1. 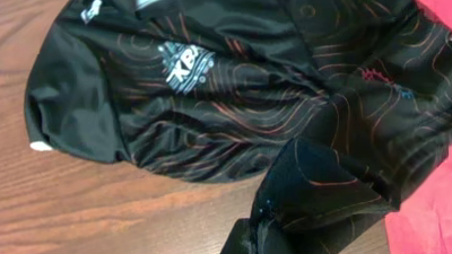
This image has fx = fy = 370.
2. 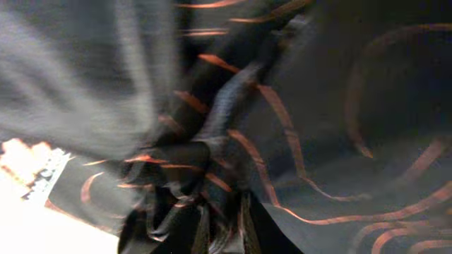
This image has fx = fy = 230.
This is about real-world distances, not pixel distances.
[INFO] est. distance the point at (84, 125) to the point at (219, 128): 0.060 meters
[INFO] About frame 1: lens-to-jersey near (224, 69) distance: 0.394 meters
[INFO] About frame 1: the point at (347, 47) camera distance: 0.363 meters
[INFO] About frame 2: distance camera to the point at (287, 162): 0.097 meters
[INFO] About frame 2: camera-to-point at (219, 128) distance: 0.089 meters
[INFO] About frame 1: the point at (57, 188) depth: 0.451 meters
